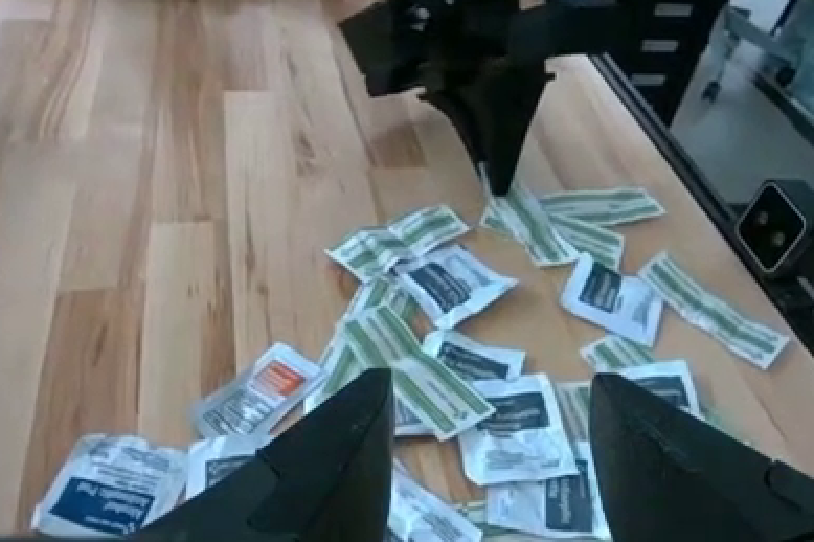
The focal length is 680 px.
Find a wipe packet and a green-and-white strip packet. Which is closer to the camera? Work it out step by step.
Wipe packet: at (118, 482), depth ≈ 28.2 cm
Green-and-white strip packet: at (752, 340), depth ≈ 38.6 cm
Compare the depths: 28.2 < 38.6
Answer: wipe packet
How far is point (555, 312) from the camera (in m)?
0.383
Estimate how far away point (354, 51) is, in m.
0.384
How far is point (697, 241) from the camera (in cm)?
44.3
